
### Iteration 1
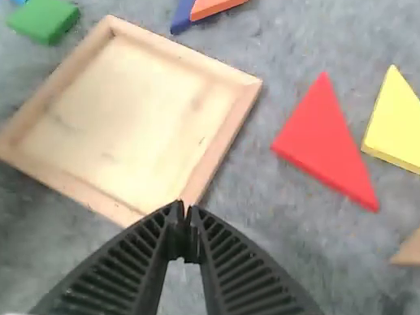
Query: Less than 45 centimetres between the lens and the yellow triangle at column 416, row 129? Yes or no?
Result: Yes

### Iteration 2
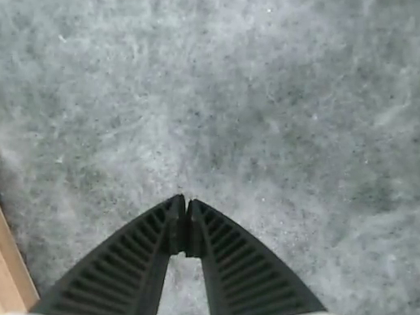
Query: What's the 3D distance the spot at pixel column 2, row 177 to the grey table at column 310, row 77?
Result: Around 12.4 centimetres, point to point.
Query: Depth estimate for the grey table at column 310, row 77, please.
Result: Estimated at 13.1 centimetres.
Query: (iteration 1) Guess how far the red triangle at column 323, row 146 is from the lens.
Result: I'd say 22.3 centimetres.
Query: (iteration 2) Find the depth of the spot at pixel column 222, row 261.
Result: 9.8 centimetres, roughly.
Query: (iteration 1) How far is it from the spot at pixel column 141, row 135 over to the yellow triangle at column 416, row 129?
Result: Straight line: 16.8 centimetres.
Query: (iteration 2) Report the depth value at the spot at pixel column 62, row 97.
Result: Depth: 13.7 centimetres.
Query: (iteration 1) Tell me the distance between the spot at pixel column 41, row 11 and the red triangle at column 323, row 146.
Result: The distance is about 22.1 centimetres.
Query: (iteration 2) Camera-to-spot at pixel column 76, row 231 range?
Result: I'd say 14.7 centimetres.
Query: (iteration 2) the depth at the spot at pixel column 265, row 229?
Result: Roughly 14.3 centimetres from the viewpoint.
